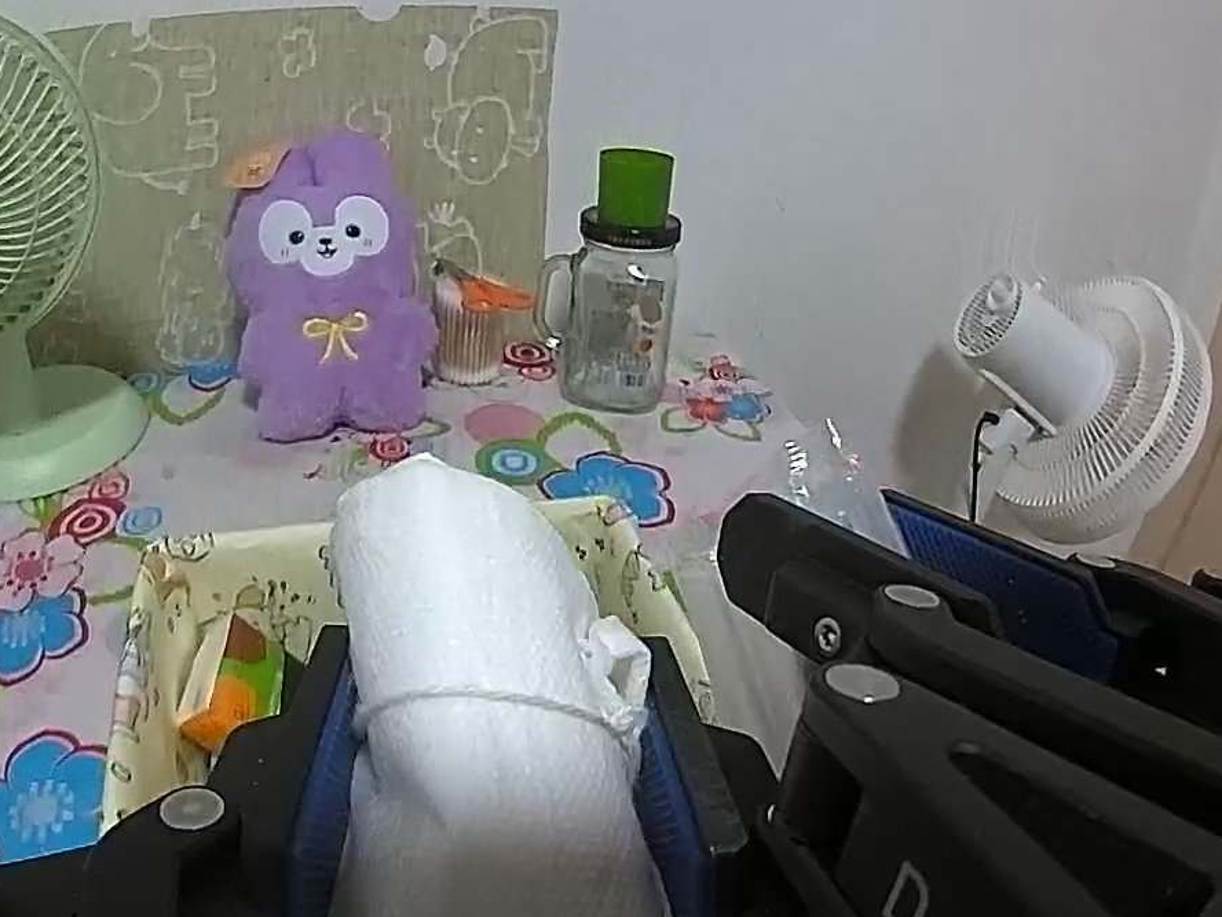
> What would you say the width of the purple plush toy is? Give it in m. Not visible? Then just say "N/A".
~0.133 m
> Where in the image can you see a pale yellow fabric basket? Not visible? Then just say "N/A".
624,539
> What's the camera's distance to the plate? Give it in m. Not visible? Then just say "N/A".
N/A
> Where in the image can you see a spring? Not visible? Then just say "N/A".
N/A
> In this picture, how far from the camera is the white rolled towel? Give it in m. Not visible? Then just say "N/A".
~0.084 m
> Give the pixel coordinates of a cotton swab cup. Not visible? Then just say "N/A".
474,331
